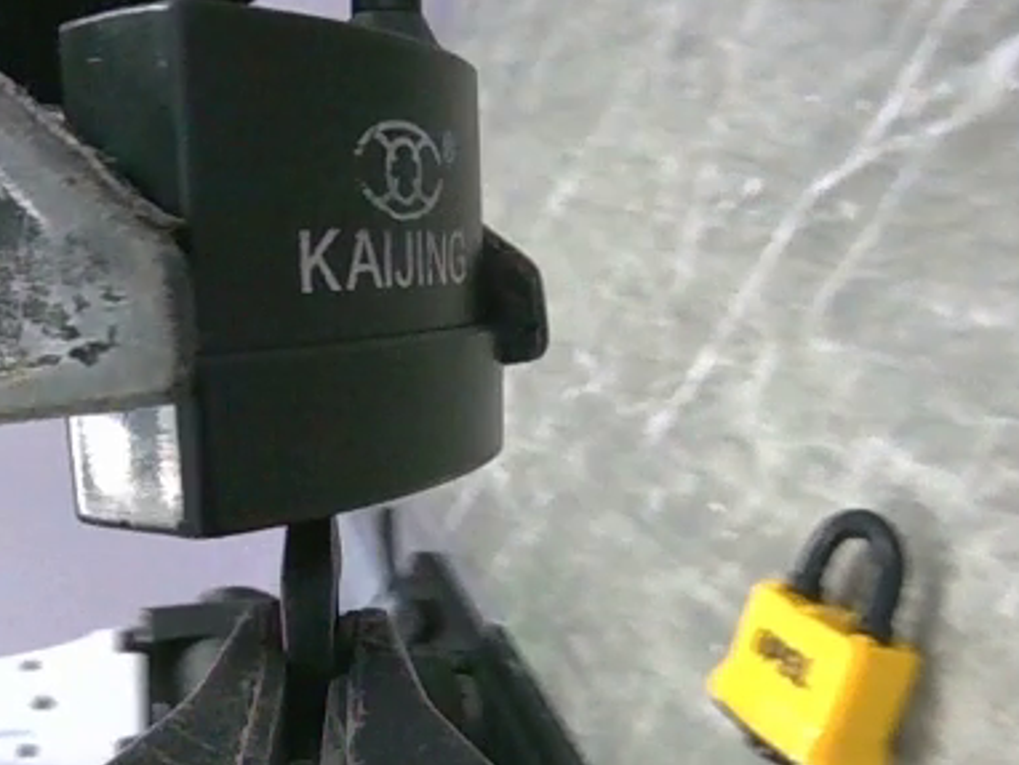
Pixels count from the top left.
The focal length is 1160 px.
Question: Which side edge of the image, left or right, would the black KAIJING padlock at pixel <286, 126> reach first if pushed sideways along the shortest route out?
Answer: Left

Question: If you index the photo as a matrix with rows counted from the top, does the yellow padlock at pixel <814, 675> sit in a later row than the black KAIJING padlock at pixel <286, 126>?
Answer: Yes

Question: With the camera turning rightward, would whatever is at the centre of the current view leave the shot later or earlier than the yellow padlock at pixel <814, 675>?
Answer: Earlier

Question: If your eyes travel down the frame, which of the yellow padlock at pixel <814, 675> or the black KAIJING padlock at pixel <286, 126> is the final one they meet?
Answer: The yellow padlock

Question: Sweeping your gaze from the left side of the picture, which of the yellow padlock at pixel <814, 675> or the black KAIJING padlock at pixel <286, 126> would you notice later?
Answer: The yellow padlock

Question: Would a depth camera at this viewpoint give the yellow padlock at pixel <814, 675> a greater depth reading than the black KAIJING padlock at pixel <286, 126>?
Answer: Yes

